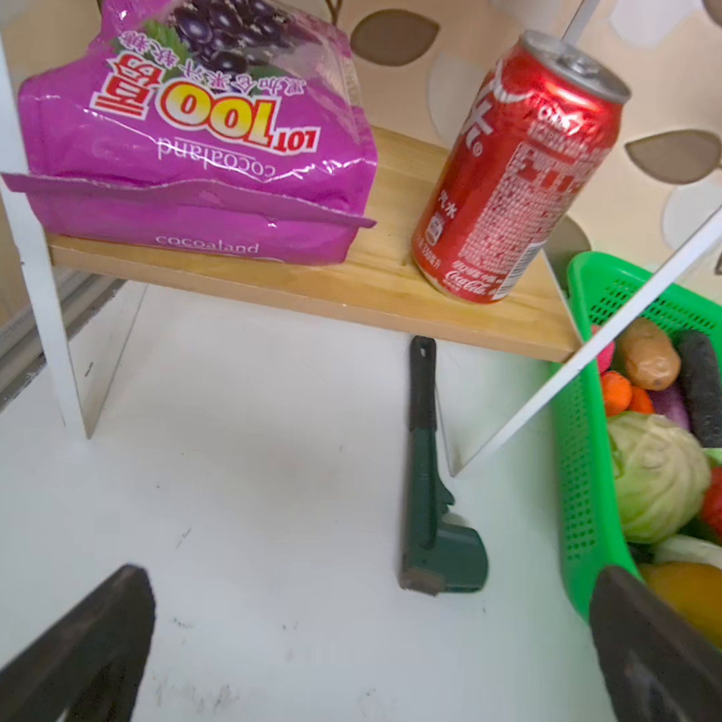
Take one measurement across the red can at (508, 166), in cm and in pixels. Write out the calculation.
Real size ~ 6.1 cm
Edge pixels: (460, 132), (568, 209)
Apparent size = sqrt((568 - 460)**2 + (209 - 132)**2) = 133 px
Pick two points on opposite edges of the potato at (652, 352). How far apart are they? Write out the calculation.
Real size ~ 5.8 cm
Edge pixels: (627, 378), (668, 337)
Apparent size = sqrt((668 - 627)**2 + (378 - 337)**2) = 58 px
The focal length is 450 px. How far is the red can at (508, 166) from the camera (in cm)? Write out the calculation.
Depth = focal length * real size / apparent size = 450 * 6.1 / 133 = 20.6 cm
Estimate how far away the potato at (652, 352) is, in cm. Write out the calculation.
Depth = focal length * real size / apparent size = 450 * 5.8 / 58 = 45.0 cm
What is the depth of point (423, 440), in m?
0.38
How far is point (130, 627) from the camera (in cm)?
8.6
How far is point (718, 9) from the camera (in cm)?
35.4
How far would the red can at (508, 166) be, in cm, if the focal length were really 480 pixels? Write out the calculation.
Depth = focal length * real size / apparent size = 480 * 6.1 / 133 = 22.0 cm
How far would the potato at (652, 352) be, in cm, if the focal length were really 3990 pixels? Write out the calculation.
Depth = focal length * real size / apparent size = 3990 * 5.8 / 58 = 399.0 cm
